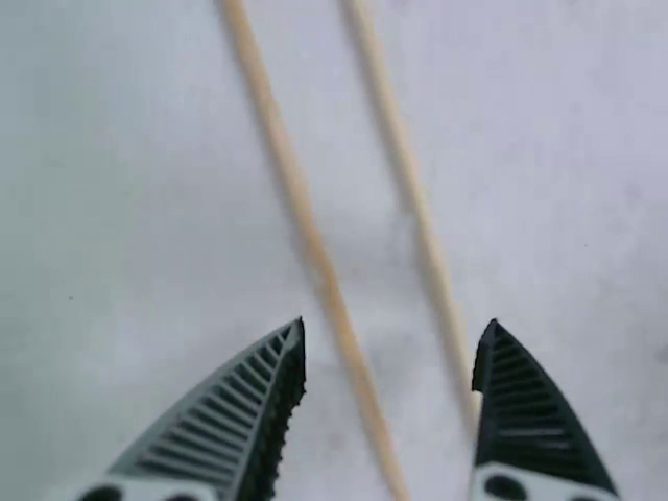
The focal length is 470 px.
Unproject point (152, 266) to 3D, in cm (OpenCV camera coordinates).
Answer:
(-6.0, 0.7, 16.4)

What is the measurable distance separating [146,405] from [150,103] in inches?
4.22

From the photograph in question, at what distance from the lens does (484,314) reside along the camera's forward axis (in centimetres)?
17.3

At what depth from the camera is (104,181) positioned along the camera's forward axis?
158 mm

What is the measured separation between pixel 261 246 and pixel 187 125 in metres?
0.046

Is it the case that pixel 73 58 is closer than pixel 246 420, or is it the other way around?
pixel 246 420

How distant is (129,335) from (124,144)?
6.7 cm

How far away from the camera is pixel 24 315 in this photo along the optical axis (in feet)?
0.546

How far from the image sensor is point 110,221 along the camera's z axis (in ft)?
0.528

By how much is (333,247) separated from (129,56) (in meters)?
0.090

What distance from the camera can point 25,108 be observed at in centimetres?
15.3

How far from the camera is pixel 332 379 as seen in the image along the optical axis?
0.568 feet

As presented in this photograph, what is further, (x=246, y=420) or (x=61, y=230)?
(x=61, y=230)

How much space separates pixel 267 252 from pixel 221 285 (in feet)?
0.066

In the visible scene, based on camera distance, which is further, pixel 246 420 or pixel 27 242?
pixel 27 242

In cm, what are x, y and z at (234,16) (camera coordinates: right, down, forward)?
(-2.9, -7.2, 14.9)

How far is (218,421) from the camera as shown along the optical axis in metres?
0.092

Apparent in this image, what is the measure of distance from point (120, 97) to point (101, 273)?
2.35 inches

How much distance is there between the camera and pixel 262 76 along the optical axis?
0.155m

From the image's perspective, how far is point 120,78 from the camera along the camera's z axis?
0.151 m

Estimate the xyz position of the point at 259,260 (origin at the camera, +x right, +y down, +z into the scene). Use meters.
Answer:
(-0.023, 0.005, 0.165)
